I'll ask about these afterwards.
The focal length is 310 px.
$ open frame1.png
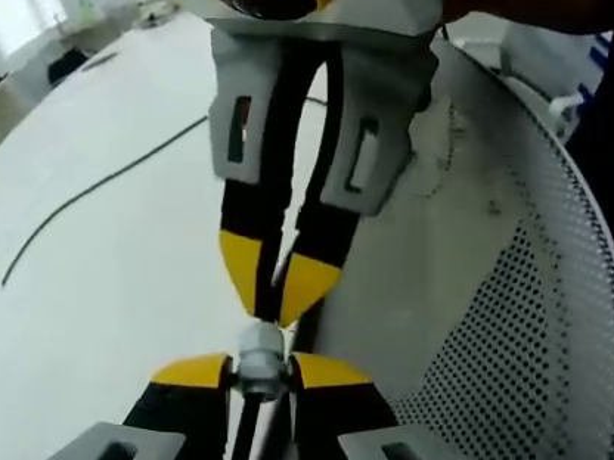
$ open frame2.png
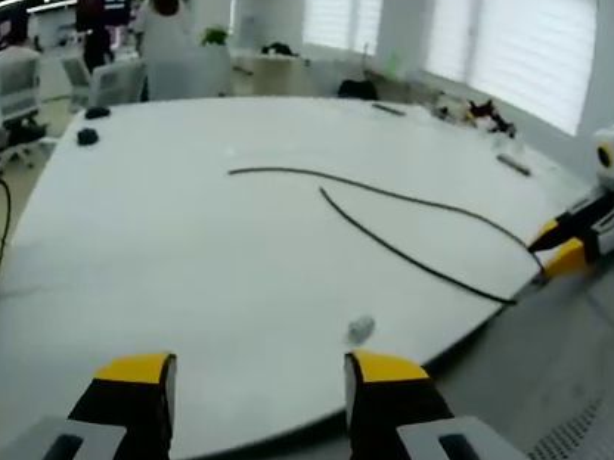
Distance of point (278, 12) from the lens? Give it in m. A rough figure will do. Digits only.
3.98

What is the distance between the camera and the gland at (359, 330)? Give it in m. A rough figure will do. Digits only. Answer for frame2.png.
0.33

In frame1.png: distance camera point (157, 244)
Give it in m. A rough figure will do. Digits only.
0.36

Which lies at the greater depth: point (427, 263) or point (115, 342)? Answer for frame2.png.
point (427, 263)

